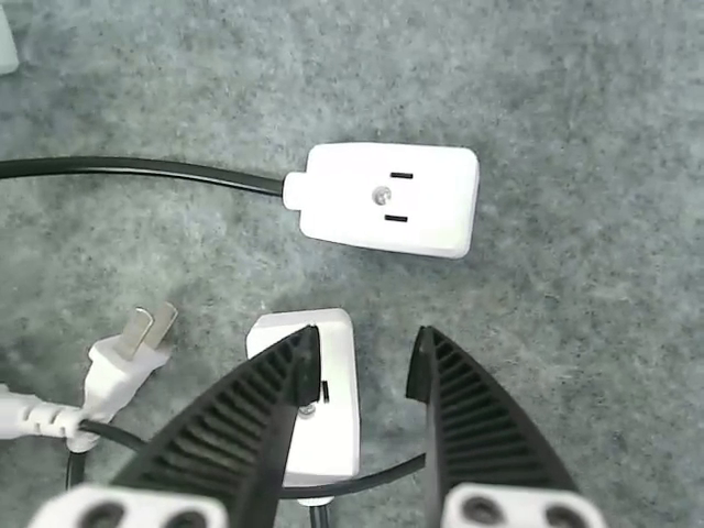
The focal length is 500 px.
### distance from camera to pixel <55, 293>?
Options: 26.7 cm | 16.7 cm
16.7 cm

### What distance is there between pixel <432, 79> and pixel <531, 51>?
Options: 18.8 cm | 6.1 cm | 3.5 cm | 10.7 cm
3.5 cm

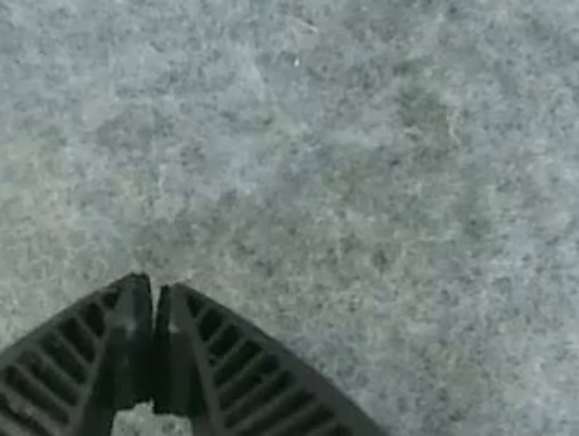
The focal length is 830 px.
### distance from camera to pixel <317, 378>?
Options: 10.5 cm | 6.1 cm
10.5 cm

### What distance is there between pixel <524, 94> and pixel <271, 234>?
Options: 5.2 cm | 1.4 cm | 2.7 cm | 0.7 cm
5.2 cm

